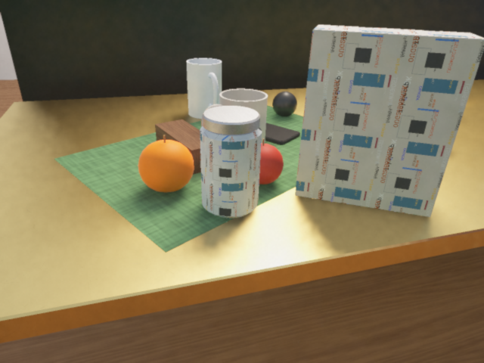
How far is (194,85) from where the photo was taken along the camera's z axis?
75.6cm

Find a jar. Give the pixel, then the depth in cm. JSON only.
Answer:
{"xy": [230, 160], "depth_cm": 40.9}

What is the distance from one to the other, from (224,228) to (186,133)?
0.22 meters

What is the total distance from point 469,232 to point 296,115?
46.0 centimetres

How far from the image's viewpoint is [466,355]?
101.0 centimetres

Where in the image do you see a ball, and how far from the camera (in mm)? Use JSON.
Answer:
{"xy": [284, 103], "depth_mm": 776}

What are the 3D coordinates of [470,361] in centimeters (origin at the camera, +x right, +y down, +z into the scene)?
(61.7, 48.4, 99.6)

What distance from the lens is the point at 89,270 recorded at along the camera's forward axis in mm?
364

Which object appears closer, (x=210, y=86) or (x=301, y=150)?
(x=301, y=150)

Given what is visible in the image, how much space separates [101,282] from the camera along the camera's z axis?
35.0 cm

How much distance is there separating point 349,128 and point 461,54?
0.13 meters

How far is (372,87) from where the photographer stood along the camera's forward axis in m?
0.42

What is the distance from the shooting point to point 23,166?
0.56 m

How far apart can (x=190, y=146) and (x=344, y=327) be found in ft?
2.67

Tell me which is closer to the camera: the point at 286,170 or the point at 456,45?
the point at 456,45

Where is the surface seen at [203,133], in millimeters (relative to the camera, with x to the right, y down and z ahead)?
(-43, -54, 414)

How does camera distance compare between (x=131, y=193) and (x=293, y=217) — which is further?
(x=131, y=193)

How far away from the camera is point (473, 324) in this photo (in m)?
1.10

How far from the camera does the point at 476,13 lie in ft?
4.06
